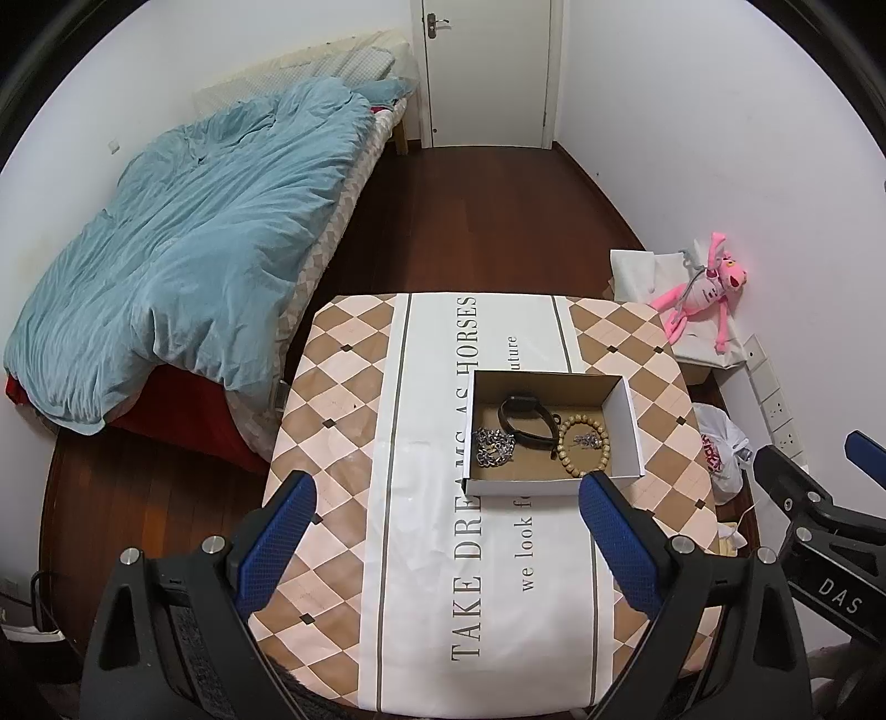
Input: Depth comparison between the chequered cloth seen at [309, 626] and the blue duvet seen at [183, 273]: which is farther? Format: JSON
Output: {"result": "blue duvet"}
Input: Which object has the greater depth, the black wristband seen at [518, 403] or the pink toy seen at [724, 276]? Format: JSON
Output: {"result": "pink toy"}
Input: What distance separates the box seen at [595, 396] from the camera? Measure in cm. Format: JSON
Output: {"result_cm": 38.1}
